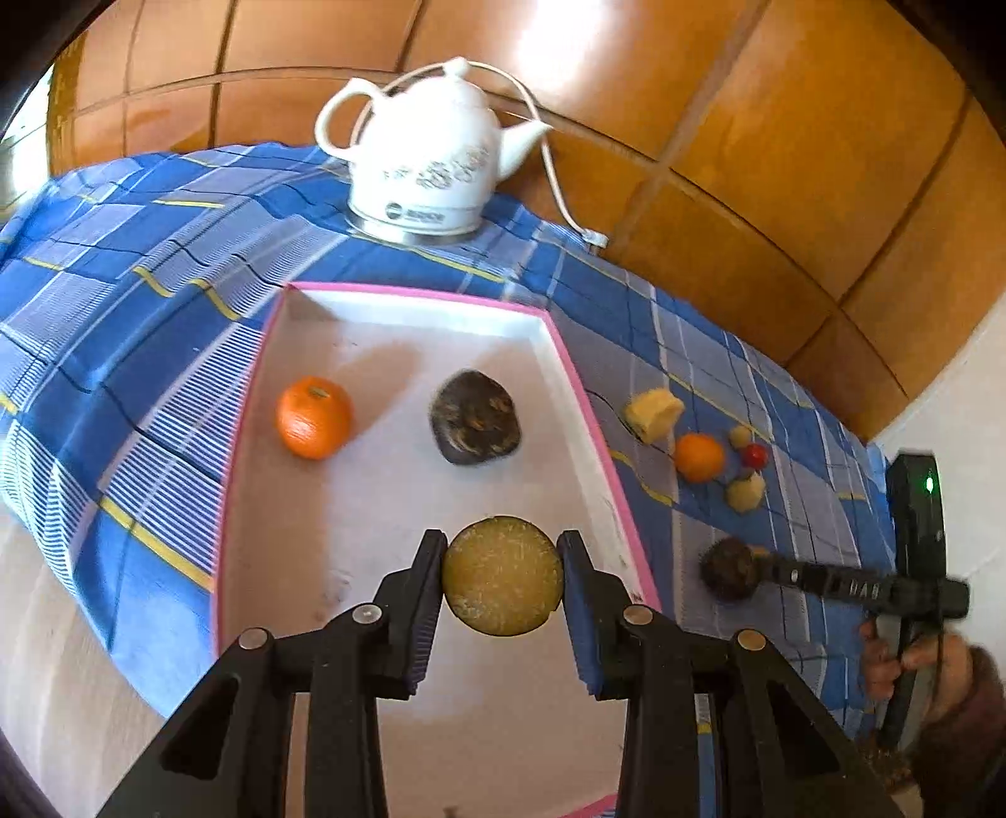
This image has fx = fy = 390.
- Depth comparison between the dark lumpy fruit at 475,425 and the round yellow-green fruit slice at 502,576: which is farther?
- the dark lumpy fruit
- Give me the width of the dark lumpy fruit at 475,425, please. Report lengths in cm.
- roughly 4.5cm
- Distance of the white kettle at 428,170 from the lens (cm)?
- roughly 28.0cm
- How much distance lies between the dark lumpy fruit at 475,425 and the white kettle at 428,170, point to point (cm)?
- roughly 25.2cm
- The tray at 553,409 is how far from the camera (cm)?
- roughly 25.5cm
